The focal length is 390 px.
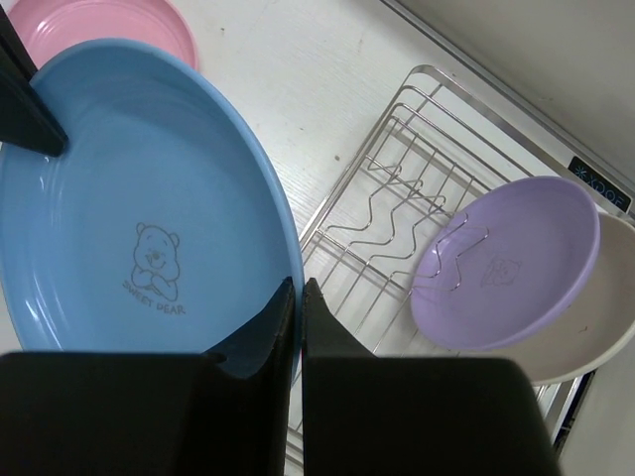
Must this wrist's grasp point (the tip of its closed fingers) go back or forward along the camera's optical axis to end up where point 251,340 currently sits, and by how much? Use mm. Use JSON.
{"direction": "back", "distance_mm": 64}

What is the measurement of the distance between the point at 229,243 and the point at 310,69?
0.370 meters

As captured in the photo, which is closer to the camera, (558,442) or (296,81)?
(296,81)

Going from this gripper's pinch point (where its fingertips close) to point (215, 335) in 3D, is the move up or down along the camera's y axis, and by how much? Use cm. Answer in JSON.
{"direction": "down", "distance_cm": 2.8}

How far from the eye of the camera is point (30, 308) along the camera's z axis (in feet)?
0.725

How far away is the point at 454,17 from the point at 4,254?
543mm

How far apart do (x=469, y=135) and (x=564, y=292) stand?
0.927 feet

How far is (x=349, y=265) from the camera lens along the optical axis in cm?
46.0

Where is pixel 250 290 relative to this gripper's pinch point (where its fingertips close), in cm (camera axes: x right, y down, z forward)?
(-2.4, 0.4, 2.7)

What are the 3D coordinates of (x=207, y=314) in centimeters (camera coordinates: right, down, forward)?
(-5.4, 3.5, 18.9)

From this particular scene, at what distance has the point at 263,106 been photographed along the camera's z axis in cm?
46.2

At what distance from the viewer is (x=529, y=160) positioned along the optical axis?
1.709 ft

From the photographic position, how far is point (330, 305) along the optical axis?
45.2 centimetres

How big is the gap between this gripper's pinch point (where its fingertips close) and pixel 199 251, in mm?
64

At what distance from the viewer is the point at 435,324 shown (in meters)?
0.390

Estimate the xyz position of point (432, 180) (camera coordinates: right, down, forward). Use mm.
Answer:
(144, -80, 490)

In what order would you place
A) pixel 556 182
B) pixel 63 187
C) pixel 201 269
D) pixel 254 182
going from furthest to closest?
pixel 556 182 → pixel 63 187 → pixel 201 269 → pixel 254 182

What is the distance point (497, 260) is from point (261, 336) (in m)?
0.356

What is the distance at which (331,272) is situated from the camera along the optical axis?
17.89 inches

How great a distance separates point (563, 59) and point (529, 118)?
8.4 cm

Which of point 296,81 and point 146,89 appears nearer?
point 146,89

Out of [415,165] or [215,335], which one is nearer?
[215,335]

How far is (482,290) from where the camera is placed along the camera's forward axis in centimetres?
37.9

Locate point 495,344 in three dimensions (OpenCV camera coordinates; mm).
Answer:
(142, 81, 309)

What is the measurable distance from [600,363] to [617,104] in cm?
36.1

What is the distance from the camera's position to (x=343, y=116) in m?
0.480

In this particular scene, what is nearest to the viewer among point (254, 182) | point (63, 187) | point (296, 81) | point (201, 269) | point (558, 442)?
point (254, 182)
